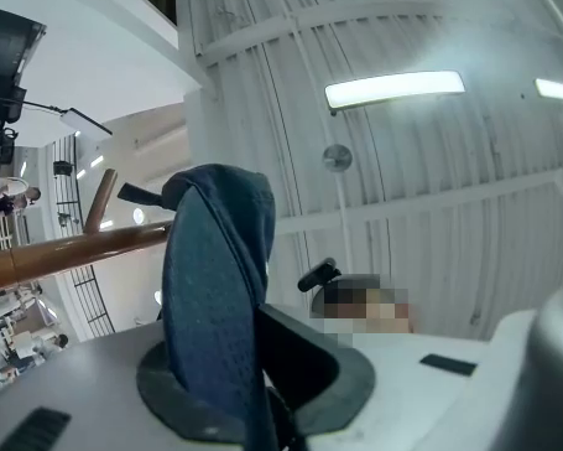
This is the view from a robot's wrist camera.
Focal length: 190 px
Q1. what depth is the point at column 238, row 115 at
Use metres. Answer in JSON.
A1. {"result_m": 1.69}

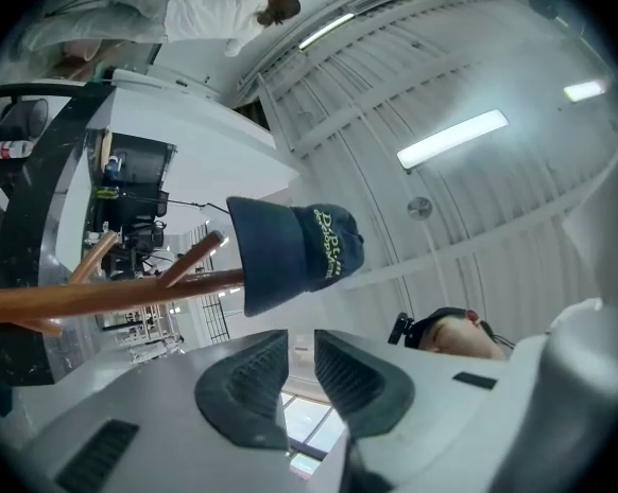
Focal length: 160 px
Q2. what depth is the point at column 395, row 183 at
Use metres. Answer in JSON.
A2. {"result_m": 1.59}

